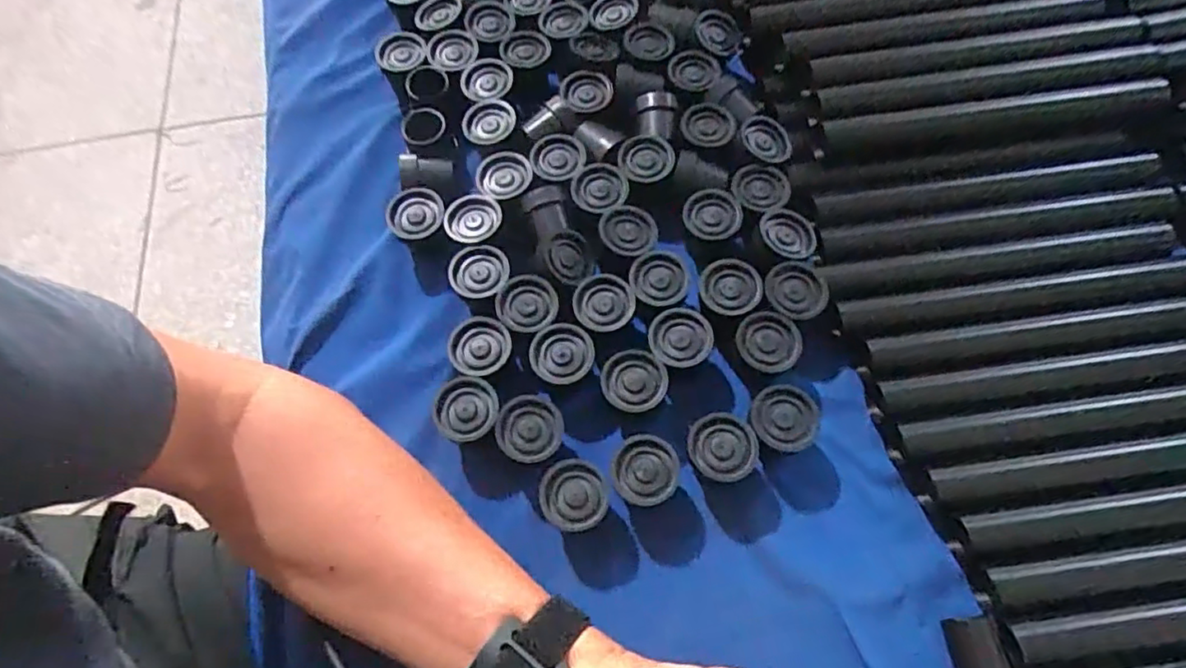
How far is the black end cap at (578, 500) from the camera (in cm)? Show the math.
Edge pixels: (573, 458), (573, 533)
True span: about 3.9 cm
Span in the image = 533 - 458 = 75 px
Focal length: about 620 px
Distance = focal length * true span / span in the image = 620 * 3.9 / 75 = 32.2 cm
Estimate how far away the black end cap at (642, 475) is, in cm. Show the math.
Edge pixels: (646, 434), (646, 507)
True span: about 3.9 cm
Span in the image = 507 - 434 = 73 px
Distance = focal length * true span / span in the image = 620 * 3.9 / 73 = 33.1 cm
